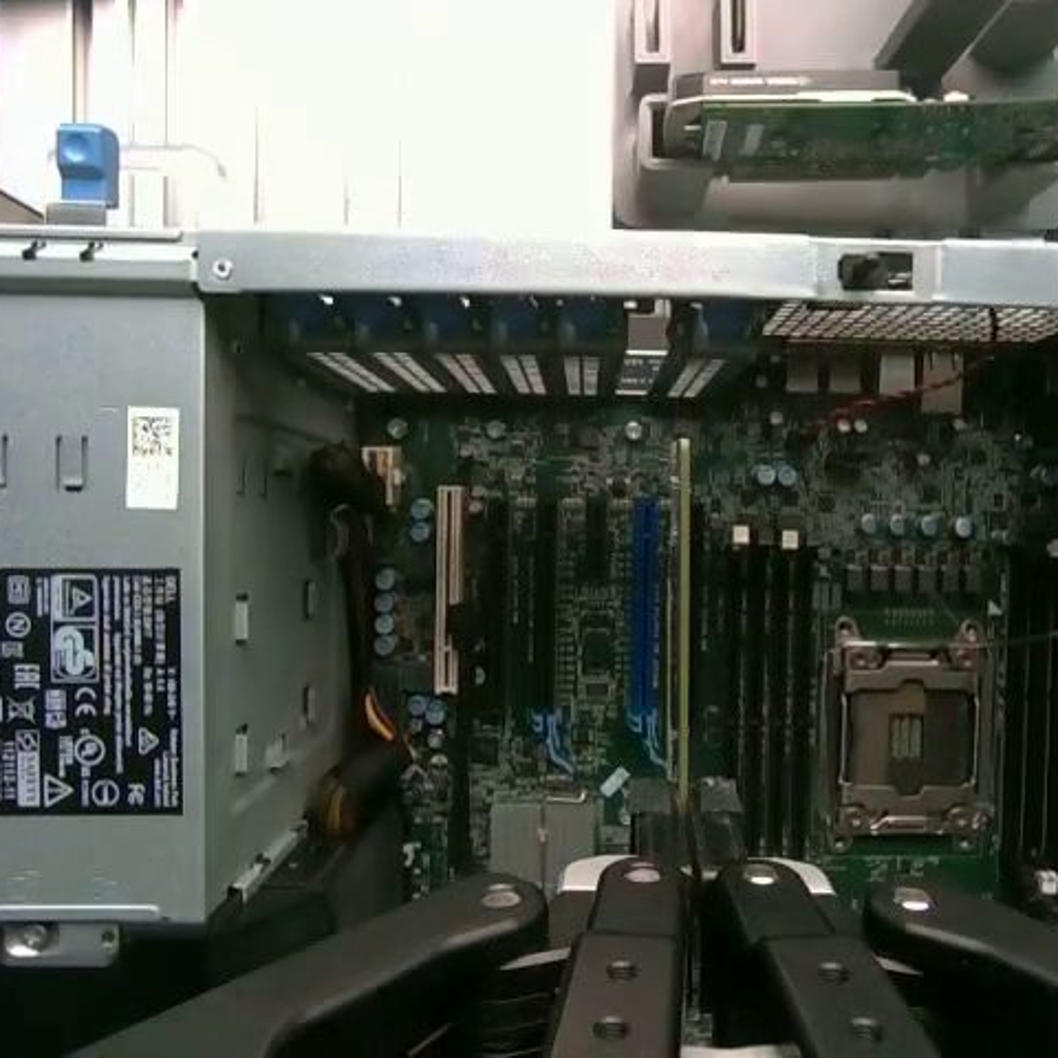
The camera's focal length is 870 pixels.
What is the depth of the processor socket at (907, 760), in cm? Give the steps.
True size ≈ 8.2 cm
Edge pixels: (906, 833), (910, 643)
Size in the image = √((910 − 906)² + (833 − 643)²) = 190 px
Depth = focal length × true size / size in the image = 870 × 8.2 / 190 = 37.5 cm
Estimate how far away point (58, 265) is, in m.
0.215
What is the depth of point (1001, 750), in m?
0.379
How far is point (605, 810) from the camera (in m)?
0.375
